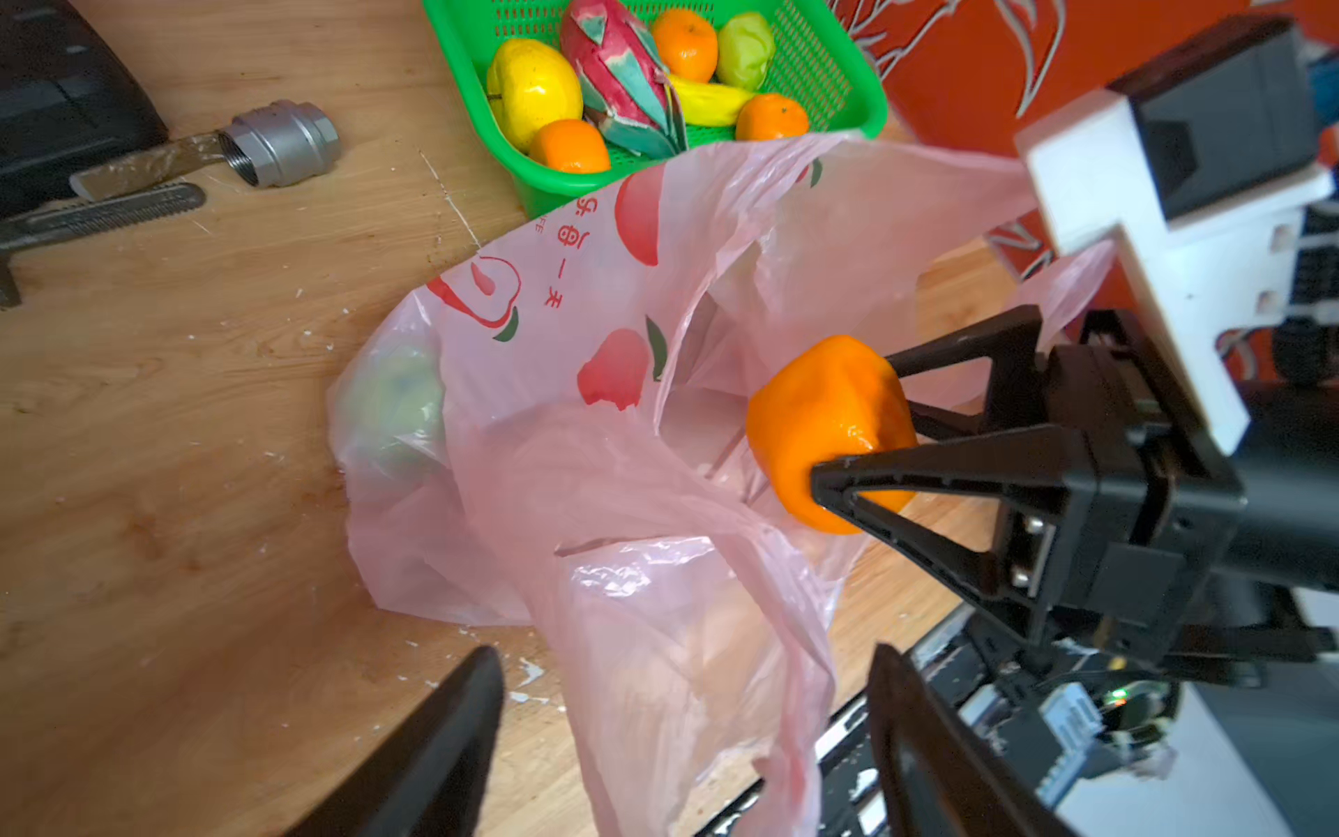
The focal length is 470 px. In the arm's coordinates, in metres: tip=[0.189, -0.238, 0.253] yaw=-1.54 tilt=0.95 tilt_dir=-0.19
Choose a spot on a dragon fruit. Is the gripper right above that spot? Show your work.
Dragon fruit: pixel (607, 42)
Where the gripper would land: (571, 654)
Error right in the picture ≈ -0.018 m, after correcting for the viewing angle (in raw pixels, the point is right of the landing spot)
Error up in the picture ≈ 0.428 m
Picture right, in the arm's axes = (cos(yaw), sin(yaw)) = (cos(-1.54), sin(-1.54)) = (0.031, -1.000)
Picture up, in the arm's axes = (-sin(yaw), cos(yaw)) = (1.000, 0.031)
Move = error right · picture right + error up · picture up = -0.018 · (0.031, -1.000) + 0.428 · (1.000, 0.031) = (0.427, 0.031) m
Goal = tip + move = (0.189, -0.238) + (0.427, 0.031) = (0.616, -0.207) m
Distance to move = √(0.427² + 0.031²) = 0.428 m
Lined up (within 0.02 m)? 0.428 ≥ 0.02, so no
